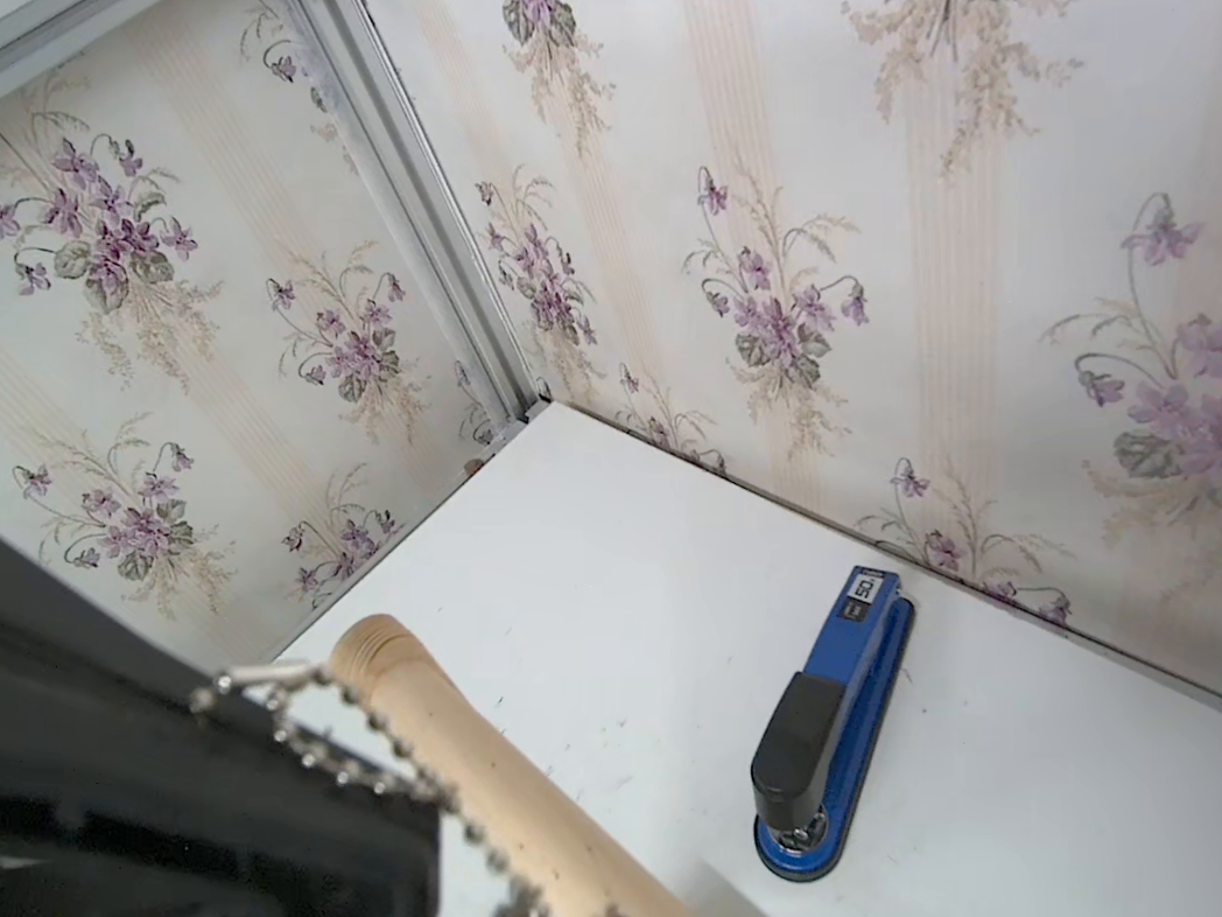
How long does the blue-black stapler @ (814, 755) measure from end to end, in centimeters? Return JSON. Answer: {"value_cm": 15.2}
